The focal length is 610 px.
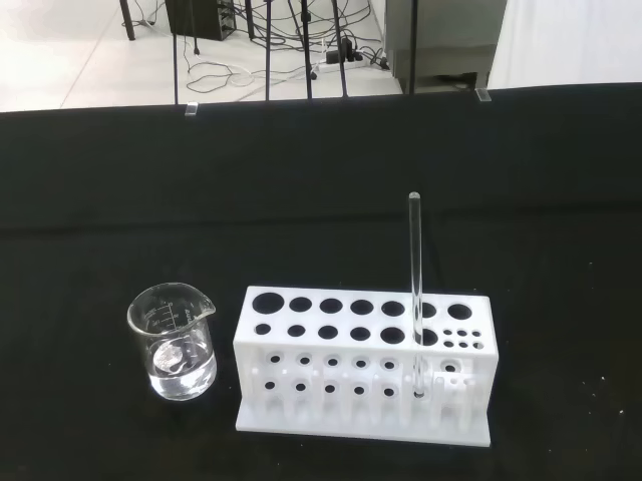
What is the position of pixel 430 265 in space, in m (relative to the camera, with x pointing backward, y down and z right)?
(-0.730, 0.028, 0.127)

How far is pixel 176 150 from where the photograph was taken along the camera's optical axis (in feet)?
3.09

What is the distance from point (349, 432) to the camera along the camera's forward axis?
1.823ft

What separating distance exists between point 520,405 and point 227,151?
0.57m

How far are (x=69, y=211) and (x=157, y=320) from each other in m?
0.32

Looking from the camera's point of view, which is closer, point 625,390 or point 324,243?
point 625,390

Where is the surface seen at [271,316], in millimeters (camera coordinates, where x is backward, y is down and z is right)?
(-552, 68, -48)

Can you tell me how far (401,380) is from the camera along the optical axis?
52.8cm

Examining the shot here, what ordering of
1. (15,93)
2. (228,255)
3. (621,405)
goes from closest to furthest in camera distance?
(621,405) < (228,255) < (15,93)

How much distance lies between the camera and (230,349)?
2.106ft

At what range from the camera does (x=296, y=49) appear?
2.96 m

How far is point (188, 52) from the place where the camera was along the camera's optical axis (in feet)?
9.78

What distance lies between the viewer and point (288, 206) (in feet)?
2.71

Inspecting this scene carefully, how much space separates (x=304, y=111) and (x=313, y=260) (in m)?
0.37

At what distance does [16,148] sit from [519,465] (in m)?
0.84

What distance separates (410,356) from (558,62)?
1284 mm

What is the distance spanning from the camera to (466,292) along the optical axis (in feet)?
2.28

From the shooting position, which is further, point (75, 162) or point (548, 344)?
point (75, 162)

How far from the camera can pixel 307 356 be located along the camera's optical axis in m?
0.54

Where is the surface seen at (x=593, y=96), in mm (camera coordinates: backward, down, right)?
(-1035, -243, 450)

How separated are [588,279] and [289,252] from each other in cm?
34.9

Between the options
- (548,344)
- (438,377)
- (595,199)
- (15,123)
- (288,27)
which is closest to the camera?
(438,377)

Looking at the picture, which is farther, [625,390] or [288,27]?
[288,27]
